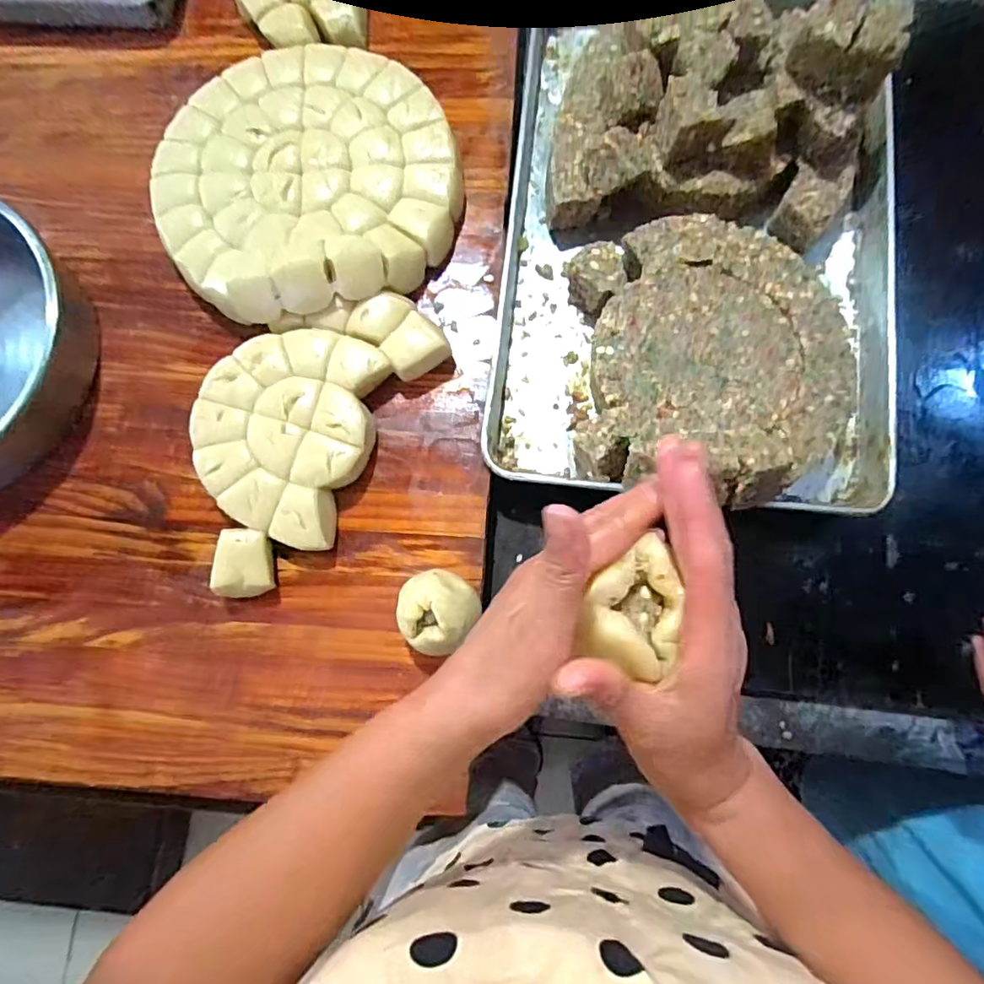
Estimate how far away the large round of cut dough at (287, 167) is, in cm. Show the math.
Opposite edges: (149, 190), (464, 190)
True span ≈ 32.9 cm
Span in the image = 464 - 149 = 315 px
Focal length ≈ 570 px
Distance from the camera = focal length × true span / span in the image = 570 × 32.9 / 315 = 59.5 cm
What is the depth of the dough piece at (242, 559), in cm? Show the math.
Opposite edges: (241, 528), (241, 599)
True span ≈ 6.7 cm
Span in the image = 599 - 528 = 71 px
Distance from the camera = focal length × true span / span in the image = 570 × 6.7 / 71 = 53.8 cm
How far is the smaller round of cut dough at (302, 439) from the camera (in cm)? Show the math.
Opposite edges: (327, 330), (246, 528)
True span ≈ 21.2 cm
Span in the image = √((327 - 246)² + (528 - 330)²) = 214 px
Distance from the camera = focal length × true span / span in the image = 570 × 21.2 / 214 = 56.5 cm
